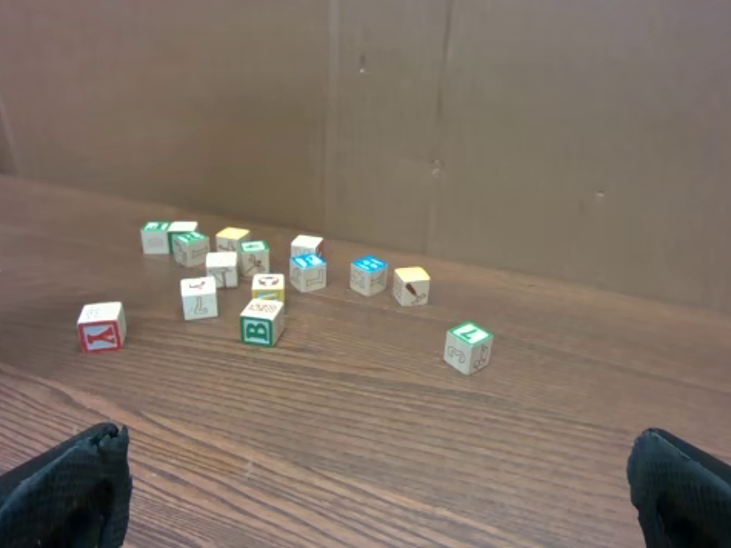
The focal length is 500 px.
### If the picture were gradually cropped from its left side, which of the small cube near <103, 316> or the teal-faced cube near <370, 270> would survive longer?
the teal-faced cube

### To shift a digital zoom from framing the small cube near <103, 316> to framing the teal-faced cube near <370, 270>, which horizontal direction must the view pan in the image, right or left?
right

### From the camera's view, if the gripper moved a little rightward, would the space between it and the wooden cube near <263, 314> get smaller or larger?
larger

